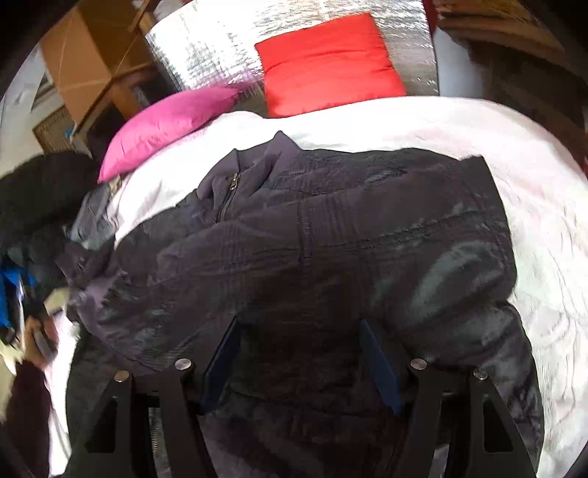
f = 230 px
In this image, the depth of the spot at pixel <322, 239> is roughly 0.152 metres.
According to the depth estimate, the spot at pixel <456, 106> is 0.296 metres from the camera.
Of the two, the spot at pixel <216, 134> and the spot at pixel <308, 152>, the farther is the spot at pixel <216, 134>.
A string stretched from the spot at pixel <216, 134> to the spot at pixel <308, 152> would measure 0.293 metres.
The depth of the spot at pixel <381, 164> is 0.182 metres.
